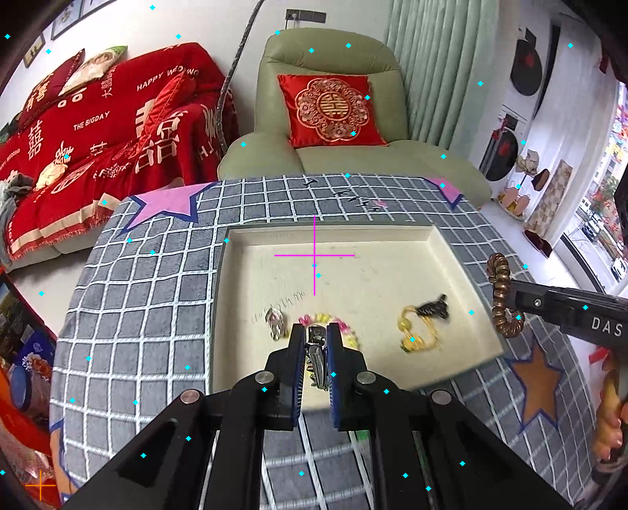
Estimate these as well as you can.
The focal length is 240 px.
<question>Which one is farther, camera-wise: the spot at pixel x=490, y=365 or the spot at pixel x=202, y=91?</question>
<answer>My answer is the spot at pixel x=202, y=91.</answer>
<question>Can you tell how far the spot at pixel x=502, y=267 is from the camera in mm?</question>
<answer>The depth is 128 millimeters.</answer>
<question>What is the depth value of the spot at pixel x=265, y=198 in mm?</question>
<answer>I'd say 384 millimeters.</answer>
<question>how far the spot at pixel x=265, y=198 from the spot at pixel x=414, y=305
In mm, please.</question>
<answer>Roughly 281 millimeters.</answer>
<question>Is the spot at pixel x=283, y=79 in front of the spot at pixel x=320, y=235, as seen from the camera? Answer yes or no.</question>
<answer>No.</answer>
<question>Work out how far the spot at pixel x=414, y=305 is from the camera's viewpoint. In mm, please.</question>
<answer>The spot at pixel x=414, y=305 sits about 263 millimeters away.</answer>
